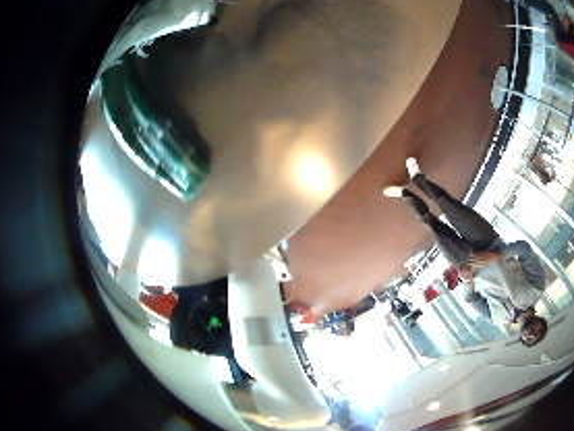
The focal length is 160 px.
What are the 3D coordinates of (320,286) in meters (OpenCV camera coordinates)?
(0.437, 1.130, 2.403)

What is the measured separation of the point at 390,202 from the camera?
1297mm

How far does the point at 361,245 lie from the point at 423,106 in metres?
1.641

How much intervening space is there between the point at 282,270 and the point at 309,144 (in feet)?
1.021

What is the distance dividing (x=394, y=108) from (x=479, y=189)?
3456 millimetres

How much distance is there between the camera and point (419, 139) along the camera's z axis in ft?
2.734

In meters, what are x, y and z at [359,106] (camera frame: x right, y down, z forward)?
(0.044, -0.074, 0.081)

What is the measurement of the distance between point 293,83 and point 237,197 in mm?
92

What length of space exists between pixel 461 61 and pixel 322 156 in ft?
5.597

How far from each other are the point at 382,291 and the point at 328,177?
512.9 cm

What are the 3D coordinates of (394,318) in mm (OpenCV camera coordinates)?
(2367, 2874, 3108)

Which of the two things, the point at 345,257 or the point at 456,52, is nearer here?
the point at 456,52

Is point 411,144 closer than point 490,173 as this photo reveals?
Yes

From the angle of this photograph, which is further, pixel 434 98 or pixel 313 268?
pixel 313 268

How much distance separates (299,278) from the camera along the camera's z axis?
80.96 inches

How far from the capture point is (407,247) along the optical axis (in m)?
2.211

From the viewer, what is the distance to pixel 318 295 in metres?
2.658

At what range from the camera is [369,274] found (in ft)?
8.448

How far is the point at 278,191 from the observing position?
0.129 metres

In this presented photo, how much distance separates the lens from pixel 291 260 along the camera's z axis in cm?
170.7

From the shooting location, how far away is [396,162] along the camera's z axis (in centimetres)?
98.6

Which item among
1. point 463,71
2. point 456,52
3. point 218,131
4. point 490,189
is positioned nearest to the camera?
point 218,131

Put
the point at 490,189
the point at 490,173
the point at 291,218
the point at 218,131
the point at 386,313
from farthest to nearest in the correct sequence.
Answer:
the point at 386,313
the point at 490,189
the point at 490,173
the point at 291,218
the point at 218,131
